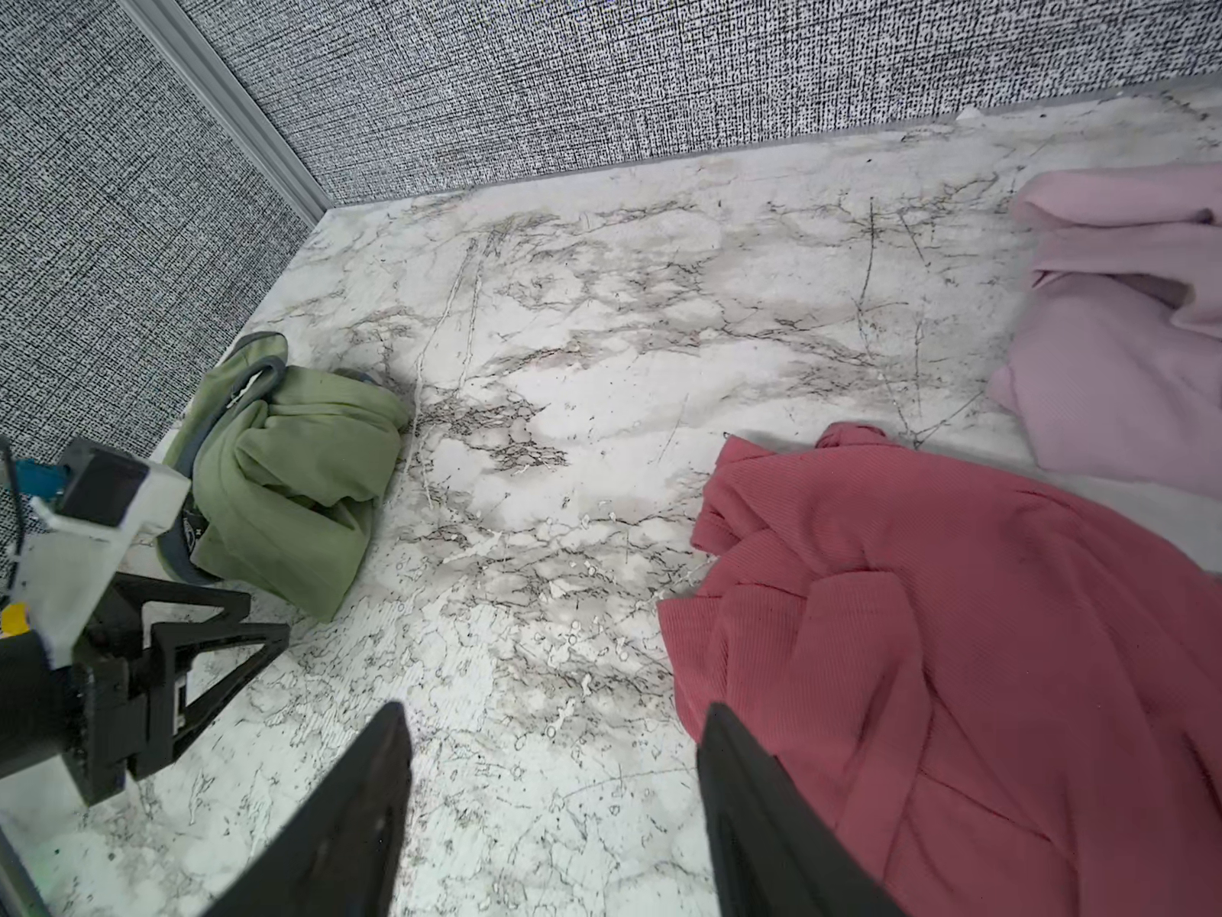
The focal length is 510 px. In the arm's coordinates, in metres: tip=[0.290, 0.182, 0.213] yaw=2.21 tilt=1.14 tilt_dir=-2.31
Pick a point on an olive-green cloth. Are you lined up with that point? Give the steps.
Olive-green cloth: at (295, 460)
Where the gripper would land if it went straight down: (714, 800)
Gap right in the image ≈ -0.245 m
Gap up in the image ≈ 0.192 m
Image right, in the arm's axes = (cos(yaw), sin(yaw)) = (cos(2.21), sin(2.21)) = (-0.597, 0.803)
Image up, in the arm's axes = (-sin(yaw), cos(yaw)) = (-0.803, -0.597)
Move = gap right × image right + gap up × image up = -0.245 × (-0.597, 0.803) + 0.192 × (-0.803, -0.597) = (-0.008, -0.311) m
Goal = tip + move = (0.290, 0.182) + (-0.008, -0.311) = (0.282, -0.129) m
Distance to move = √((-0.008)² + (-0.311)²) = 0.311 m
Lined up (within 0.02 m)? 0.311 ≥ 0.02, so no
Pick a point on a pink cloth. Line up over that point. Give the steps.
Pink cloth: at (1151, 380)
Where the gripper would land if it went straight down: (714, 800)
Gap right in the image ≈ 0.214 m
Gap up in the image ≈ 0.132 m
Image right, in the arm's axes = (cos(yaw), sin(yaw)) = (cos(2.21), sin(2.21)) = (-0.597, 0.803)
Image up, in the arm's axes = (-sin(yaw), cos(yaw)) = (-0.803, -0.597)
Move = gap right × image right + gap up × image up = 0.214 × (-0.597, 0.803) + 0.132 × (-0.803, -0.597) = (-0.234, 0.093) m
Goal = tip + move = (0.290, 0.182) + (-0.234, 0.093) = (0.056, 0.275) m
Distance to move = √((-0.234)² + 0.093²) = 0.252 m
Lined up already (within 0.02 m)? 0.252 ≥ 0.02, so no
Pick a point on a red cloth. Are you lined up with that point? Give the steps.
Red cloth: at (1023, 701)
Where the gripper would land if it went straight down: (714, 800)
Gap right in the image ≈ 0.122 m
Gap up in the image ≈ 0.024 m
Image right, in the arm's axes = (cos(yaw), sin(yaw)) = (cos(2.21), sin(2.21)) = (-0.597, 0.803)
Image up, in the arm's axes = (-sin(yaw), cos(yaw)) = (-0.803, -0.597)
Move = gap right × image right + gap up × image up = 0.122 × (-0.597, 0.803) + 0.024 × (-0.803, -0.597) = (-0.092, 0.084) m
Goal = tip + move = (0.290, 0.182) + (-0.092, 0.084) = (0.198, 0.266) m
Distance to move = √((-0.092)² + 0.084²) = 0.125 m
Lined up (within 0.02 m)? 0.125 ≥ 0.02, so no
